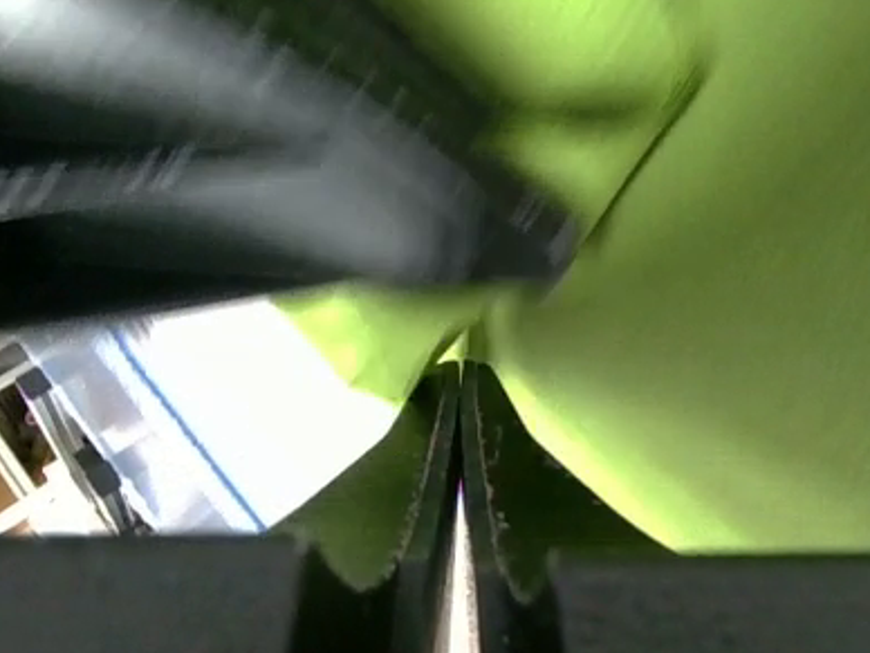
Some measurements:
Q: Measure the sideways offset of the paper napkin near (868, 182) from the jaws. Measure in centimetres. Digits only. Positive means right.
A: +4.2
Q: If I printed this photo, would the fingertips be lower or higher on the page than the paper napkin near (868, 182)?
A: lower
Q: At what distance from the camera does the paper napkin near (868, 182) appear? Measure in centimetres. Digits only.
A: 8.8
